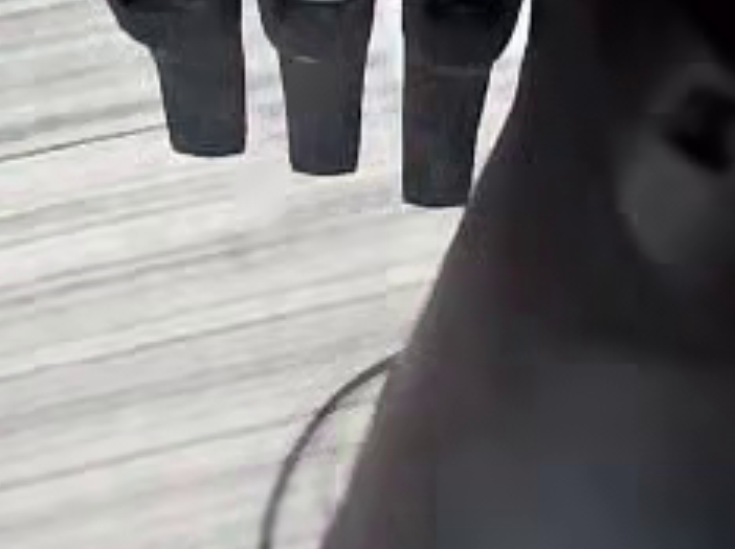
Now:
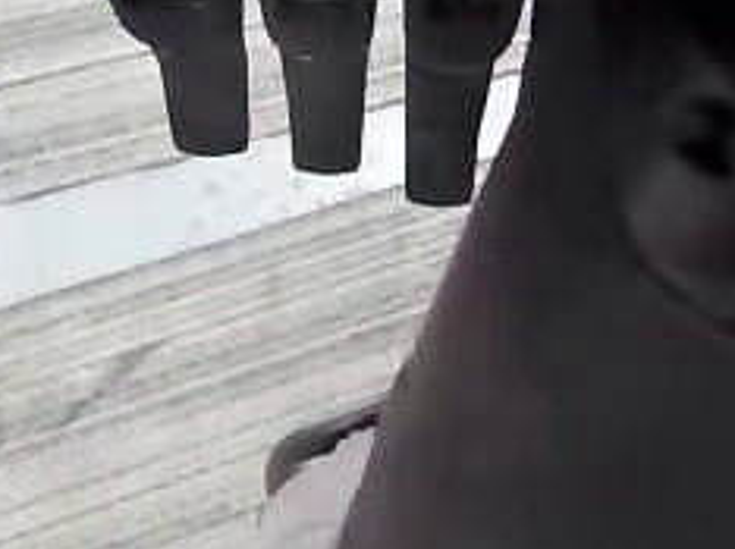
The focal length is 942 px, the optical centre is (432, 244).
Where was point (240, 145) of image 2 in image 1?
on the gripper
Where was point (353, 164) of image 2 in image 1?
on the gripper
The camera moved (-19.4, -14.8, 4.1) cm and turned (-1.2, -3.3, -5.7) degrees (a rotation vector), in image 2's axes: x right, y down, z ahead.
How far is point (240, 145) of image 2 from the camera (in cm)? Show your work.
Match in image 1: it moves with the camera, so can't triangulate
Depth ~ 6.6 cm
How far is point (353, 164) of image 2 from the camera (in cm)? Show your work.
Match in image 1: it moves with the camera, so can't triangulate
Depth ~ 7.8 cm
